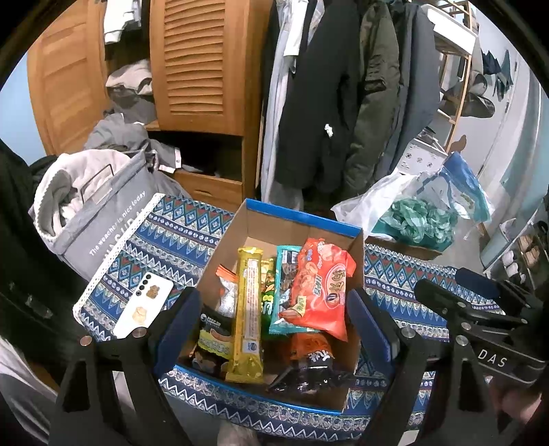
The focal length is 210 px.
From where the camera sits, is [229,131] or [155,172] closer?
[229,131]

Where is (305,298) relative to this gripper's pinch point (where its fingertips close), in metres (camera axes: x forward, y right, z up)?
(0.127, 0.041, -0.051)

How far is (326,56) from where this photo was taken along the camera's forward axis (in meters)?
0.40

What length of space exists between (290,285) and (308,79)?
509mm

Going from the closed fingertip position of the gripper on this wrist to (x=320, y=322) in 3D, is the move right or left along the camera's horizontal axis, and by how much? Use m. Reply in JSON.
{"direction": "right", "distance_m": 0.059}

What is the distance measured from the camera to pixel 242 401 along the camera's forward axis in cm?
24.5

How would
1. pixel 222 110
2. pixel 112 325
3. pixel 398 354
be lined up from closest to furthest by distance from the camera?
pixel 398 354 → pixel 112 325 → pixel 222 110

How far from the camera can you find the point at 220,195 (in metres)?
0.90

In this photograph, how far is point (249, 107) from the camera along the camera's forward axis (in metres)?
0.61

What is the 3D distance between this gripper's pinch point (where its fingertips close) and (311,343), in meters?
0.16

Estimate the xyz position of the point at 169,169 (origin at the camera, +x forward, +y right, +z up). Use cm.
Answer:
(84.8, -47.4, 28.3)

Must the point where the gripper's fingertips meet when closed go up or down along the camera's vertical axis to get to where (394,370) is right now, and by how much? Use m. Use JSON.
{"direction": "down", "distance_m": 0.017}

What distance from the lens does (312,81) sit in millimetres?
449

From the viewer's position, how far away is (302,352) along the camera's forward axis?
0.723ft

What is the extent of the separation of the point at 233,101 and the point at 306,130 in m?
0.26

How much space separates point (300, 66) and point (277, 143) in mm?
263

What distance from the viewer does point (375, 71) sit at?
375 millimetres

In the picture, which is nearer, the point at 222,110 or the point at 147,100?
the point at 222,110

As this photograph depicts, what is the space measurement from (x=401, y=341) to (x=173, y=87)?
859 millimetres

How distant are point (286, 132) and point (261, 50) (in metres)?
0.33

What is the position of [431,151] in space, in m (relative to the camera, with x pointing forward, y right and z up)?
(0.601, 0.612, 0.307)

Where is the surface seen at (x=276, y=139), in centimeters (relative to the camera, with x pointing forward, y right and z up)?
(61.7, 1.0, 28.8)

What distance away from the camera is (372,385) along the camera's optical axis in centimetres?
26.1

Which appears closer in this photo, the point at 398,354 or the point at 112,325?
the point at 398,354

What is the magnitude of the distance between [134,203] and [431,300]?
61.1 centimetres

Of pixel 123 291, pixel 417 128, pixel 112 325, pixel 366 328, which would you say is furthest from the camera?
pixel 417 128

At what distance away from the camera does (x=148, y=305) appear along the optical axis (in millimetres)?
338
